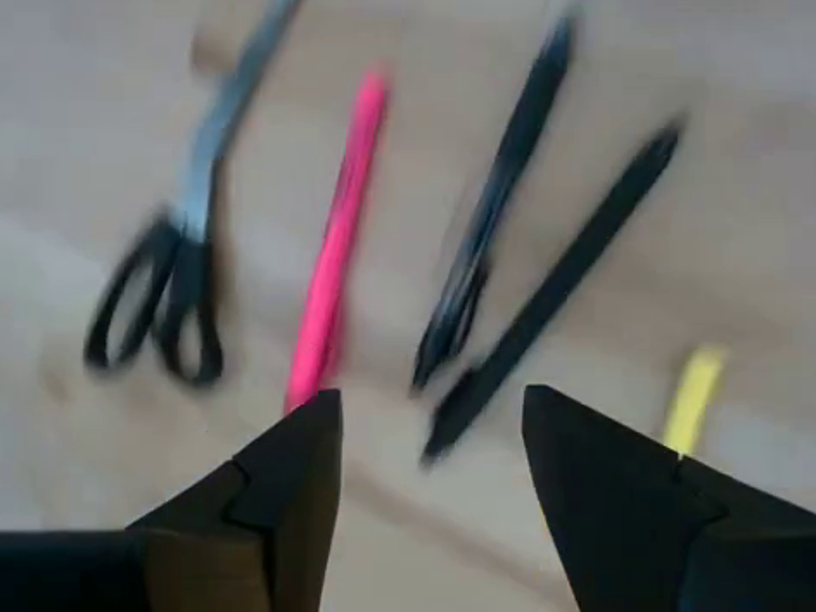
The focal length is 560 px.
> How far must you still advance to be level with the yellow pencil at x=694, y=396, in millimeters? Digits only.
57
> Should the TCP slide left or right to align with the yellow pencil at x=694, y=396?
right
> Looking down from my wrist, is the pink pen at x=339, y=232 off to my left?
Yes.
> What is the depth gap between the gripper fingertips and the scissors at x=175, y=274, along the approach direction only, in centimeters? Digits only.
12.5
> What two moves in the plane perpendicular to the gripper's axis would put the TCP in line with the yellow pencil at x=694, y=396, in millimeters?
88 to the right / 30 down
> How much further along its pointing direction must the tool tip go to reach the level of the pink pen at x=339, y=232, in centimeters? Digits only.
10.9
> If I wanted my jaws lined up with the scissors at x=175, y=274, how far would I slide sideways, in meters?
0.094 to the left
